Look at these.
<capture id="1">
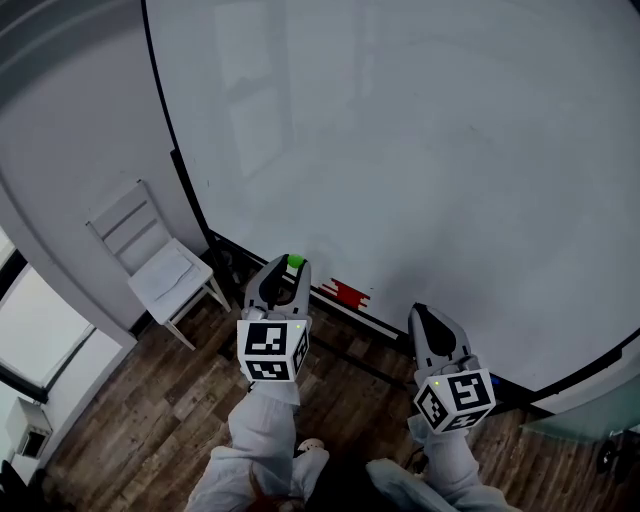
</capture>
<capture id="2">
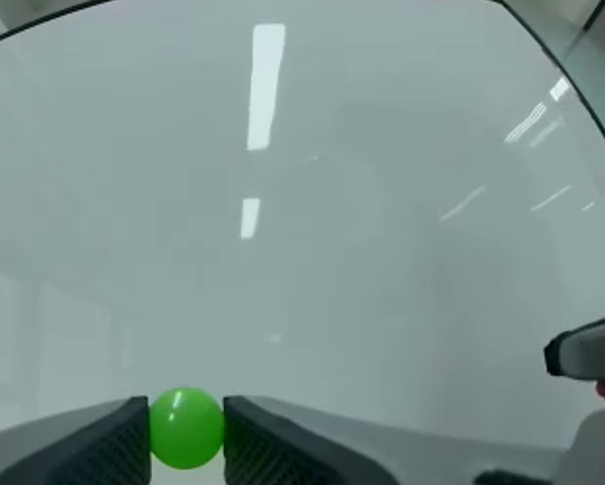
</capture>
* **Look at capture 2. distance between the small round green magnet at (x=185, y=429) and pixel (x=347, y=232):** 207 millimeters
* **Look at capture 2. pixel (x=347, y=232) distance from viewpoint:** 265 millimeters
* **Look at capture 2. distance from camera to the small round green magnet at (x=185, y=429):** 86 millimeters
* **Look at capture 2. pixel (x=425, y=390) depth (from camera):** 232 millimeters
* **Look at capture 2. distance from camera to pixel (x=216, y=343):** 210 millimeters
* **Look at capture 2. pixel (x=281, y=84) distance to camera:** 317 millimeters
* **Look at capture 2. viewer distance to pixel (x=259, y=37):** 347 millimeters
